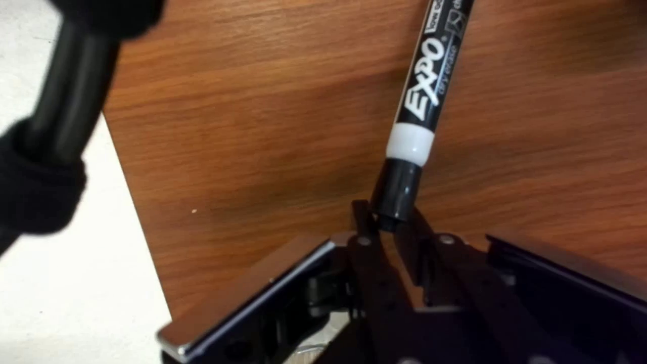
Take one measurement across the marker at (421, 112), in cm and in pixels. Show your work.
Physical size ≈ 1.7 cm
Edge pixels: (399, 106), (438, 117)
Size in the image = sqrt((438 - 399)^2 + (117 - 106)^2) = 41 px
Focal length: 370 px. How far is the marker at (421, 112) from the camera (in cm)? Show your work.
Depth = focal length * physical size / size in the image = 370 * 1.7 / 41 = 15.3 cm
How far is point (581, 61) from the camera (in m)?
0.174
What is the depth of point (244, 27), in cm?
18.3
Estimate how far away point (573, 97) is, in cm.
17.9
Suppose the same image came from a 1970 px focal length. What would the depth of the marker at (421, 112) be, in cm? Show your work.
Depth = focal length * physical size / size in the image = 1970 * 1.7 / 41 = 81.7 cm
